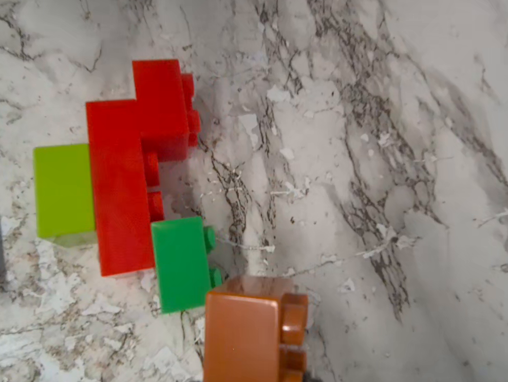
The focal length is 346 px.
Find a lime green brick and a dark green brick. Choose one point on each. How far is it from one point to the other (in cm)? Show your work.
Lime green brick: at (63, 191), depth ≈ 12.6 cm
Dark green brick: at (180, 263), depth ≈ 12.9 cm
Difference across the image ≈ 4.9 cm
Depth difference = 12.9 - 12.6 = 0.3 cm
Total distance = √(difference across the image² + depth difference²) = √(4.9² + 0.3²) = 4.9 cm
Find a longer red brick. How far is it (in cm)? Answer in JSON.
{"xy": [123, 199], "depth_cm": 12.8}
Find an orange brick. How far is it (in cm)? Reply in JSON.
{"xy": [245, 354], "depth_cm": 8.1}
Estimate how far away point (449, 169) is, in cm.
20.1
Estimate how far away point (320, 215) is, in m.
0.178
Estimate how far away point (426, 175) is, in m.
0.196
